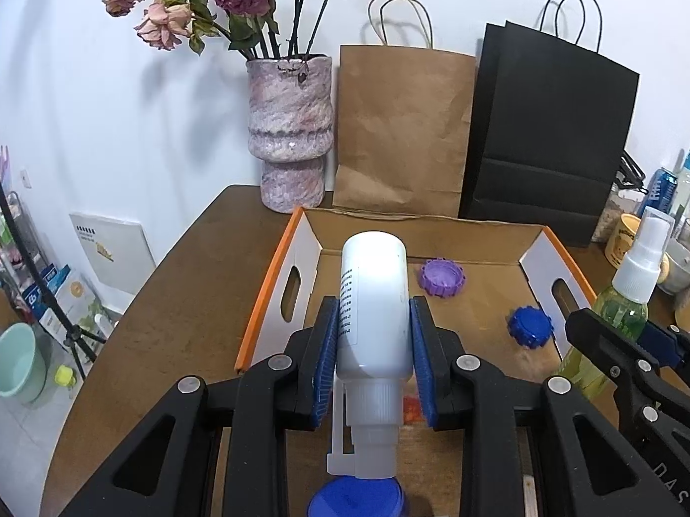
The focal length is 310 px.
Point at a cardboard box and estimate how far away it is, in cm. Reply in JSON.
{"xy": [296, 288], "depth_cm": 29.9}
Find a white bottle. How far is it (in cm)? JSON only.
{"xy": [373, 303], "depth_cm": 10.8}
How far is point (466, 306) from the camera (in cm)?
33.5
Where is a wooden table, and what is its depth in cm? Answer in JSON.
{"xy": [177, 308], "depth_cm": 28.9}
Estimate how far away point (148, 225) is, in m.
0.646
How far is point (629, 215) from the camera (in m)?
0.421
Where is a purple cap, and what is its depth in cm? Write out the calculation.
Pixel: (443, 278)
Edge pixels: (418, 273), (465, 283)
Size in the image = sqrt((465 - 418)**2 + (283 - 273)**2) = 48 px
Actual size ~ 5.6 cm
Depth = focal length * actual size / size in the image = 310 * 5.6 / 48 = 36.2 cm
